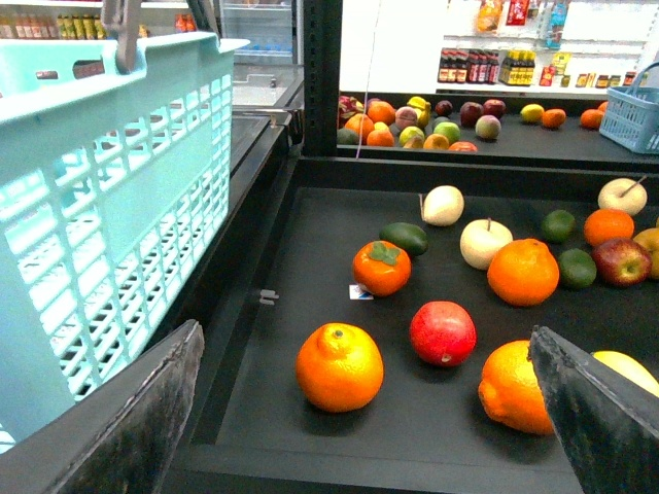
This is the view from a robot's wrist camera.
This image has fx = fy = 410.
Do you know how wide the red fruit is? Approx. 8.5 centimetres
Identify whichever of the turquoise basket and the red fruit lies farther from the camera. The red fruit
